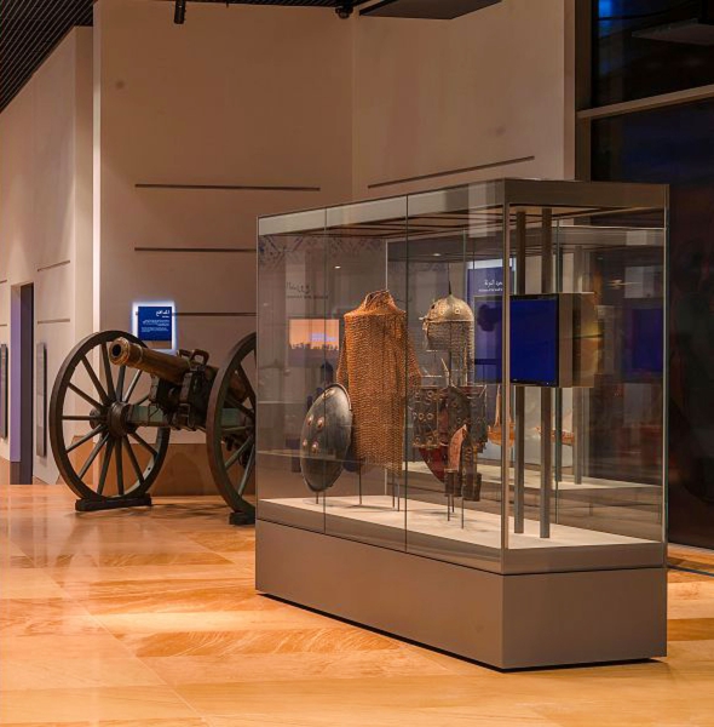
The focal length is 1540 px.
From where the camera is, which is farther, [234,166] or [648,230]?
[234,166]

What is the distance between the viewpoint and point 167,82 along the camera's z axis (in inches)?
472

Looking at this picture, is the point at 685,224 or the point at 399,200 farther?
the point at 685,224

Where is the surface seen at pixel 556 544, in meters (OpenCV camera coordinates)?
(0.69, 0.63, 5.35)

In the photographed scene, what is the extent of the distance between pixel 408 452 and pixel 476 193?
3.47 ft

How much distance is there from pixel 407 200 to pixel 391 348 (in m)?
0.58

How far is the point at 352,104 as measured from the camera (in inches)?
484

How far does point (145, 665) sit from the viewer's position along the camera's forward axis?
17.5 feet

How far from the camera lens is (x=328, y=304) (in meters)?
6.40

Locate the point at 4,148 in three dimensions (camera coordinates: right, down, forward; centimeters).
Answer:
(-389, -237, 1702)

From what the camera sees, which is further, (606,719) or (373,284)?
(373,284)

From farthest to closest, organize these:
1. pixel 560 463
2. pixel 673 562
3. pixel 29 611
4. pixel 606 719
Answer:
pixel 673 562 → pixel 29 611 → pixel 560 463 → pixel 606 719

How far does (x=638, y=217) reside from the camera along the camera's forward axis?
216 inches

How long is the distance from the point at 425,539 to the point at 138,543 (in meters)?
3.55

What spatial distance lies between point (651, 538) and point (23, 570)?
359cm

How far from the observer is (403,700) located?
4.82 metres

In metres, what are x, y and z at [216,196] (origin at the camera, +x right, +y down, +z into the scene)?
(-1.10, -1.30, 12.06)

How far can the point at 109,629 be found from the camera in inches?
239

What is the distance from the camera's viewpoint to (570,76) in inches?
377

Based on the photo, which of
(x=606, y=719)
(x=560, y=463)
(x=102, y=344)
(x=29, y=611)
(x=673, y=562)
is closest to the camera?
(x=606, y=719)

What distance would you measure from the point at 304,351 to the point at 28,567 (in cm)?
227

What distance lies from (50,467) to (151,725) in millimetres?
10564

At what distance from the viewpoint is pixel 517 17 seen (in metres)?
10.1
